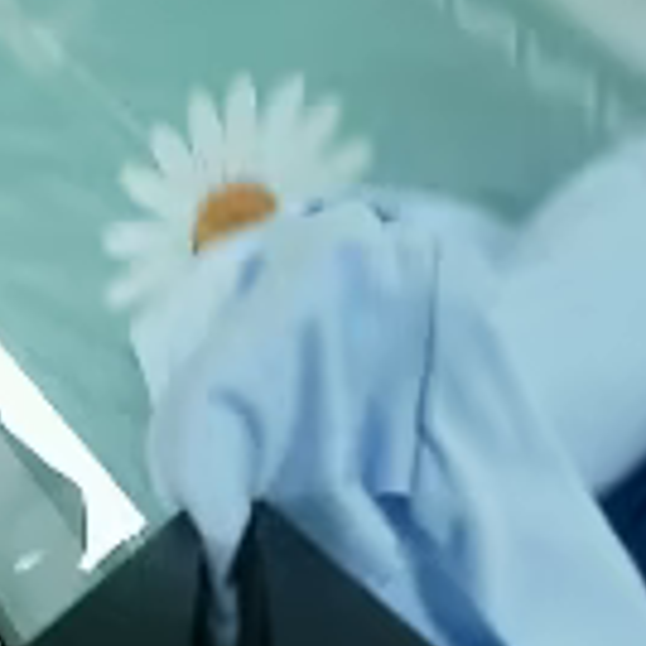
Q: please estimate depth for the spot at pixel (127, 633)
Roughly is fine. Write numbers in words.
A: One hundred thirty-five millimetres
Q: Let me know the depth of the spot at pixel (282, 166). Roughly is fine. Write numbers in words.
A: Four hundred thirty-one millimetres
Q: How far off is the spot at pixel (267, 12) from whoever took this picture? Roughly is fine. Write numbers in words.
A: Four hundred forty-three millimetres
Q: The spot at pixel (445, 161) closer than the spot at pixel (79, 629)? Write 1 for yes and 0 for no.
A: 0
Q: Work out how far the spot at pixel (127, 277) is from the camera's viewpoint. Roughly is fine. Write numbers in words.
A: Four hundred fifty-four millimetres
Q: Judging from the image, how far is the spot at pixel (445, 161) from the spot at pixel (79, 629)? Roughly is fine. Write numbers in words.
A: Two hundred ninety-six millimetres
